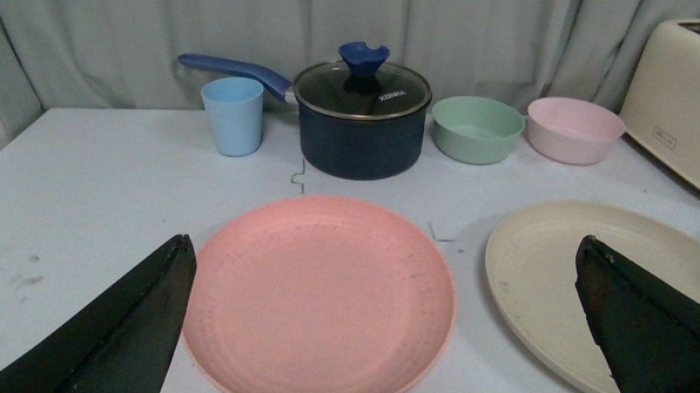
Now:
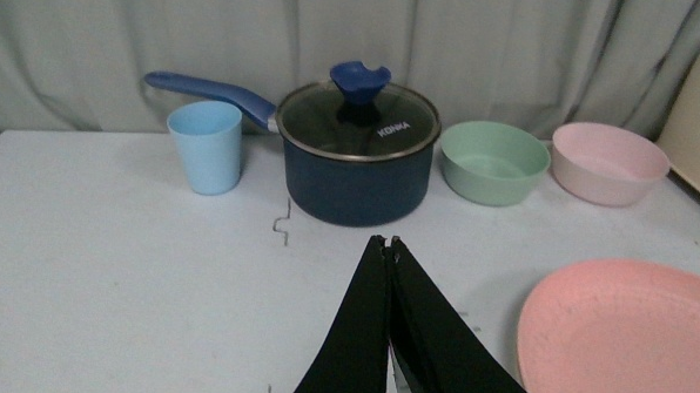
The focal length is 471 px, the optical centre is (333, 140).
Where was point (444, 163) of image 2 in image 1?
[435, 130]
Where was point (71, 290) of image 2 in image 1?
[127, 226]
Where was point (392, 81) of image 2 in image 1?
[391, 60]
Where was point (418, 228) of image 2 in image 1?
[413, 181]
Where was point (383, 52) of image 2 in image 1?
[383, 35]
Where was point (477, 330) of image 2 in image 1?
[460, 251]
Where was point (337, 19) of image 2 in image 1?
[344, 7]
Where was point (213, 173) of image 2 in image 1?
[239, 136]
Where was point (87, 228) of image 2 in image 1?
[134, 181]
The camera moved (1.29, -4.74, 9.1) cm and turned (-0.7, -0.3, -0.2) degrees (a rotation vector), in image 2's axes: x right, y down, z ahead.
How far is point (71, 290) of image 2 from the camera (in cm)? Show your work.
Same point in image 1: (127, 226)
Lens distortion: small
Corrected for the turn = (127, 226) rotated by (0.7, 0.3, 0.2) degrees = (130, 219)
Shift in y = 219 - 290 = -71 px
Pixels from centre = 219 - 140 = 79 px
Depth = (focal length * move down - pixels from centre * move ahead) / shift = (471 * (-4.74) - 79 * 9.1) / (-71) = (-2232.54 - 718.9) / (-71) = -2951.44 / (-71) = 41.6 cm
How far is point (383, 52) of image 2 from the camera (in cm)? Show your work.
Same point in image 1: (383, 35)
Lens distortion: small
Corrected for the turn = (383, 35) rotated by (0.7, 0.3, 0.2) degrees = (386, 29)
Shift in y = 29 - 52 = -23 px
Pixels from centre = 29 - 140 = -111 px
Depth = (focal length * move down - pixels from centre * move ahead) / shift = (471 * (-4.74) - (-111) * 9.1) / (-23) = (-2232.54 - (-1010.1)) / (-23) = -1222.44 / (-23) = 53.1 cm
